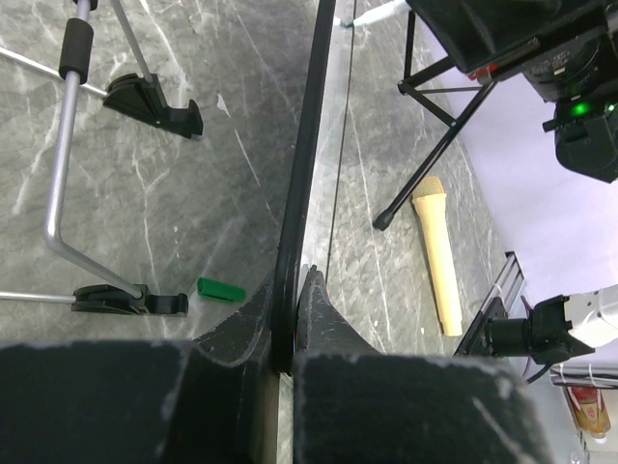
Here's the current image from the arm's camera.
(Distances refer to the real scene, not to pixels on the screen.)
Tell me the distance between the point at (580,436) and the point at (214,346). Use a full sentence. The Euclidean distance from the point at (580,436) to the point at (214,346) measures 1197 millimetres.
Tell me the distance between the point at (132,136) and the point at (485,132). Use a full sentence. The Euclidean distance from the point at (132,136) to the point at (485,132) measures 751 millimetres.
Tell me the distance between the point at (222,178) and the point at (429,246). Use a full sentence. The Euclidean distance from the point at (222,178) to the point at (429,246) measures 342 millimetres.
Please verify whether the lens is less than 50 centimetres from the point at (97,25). yep
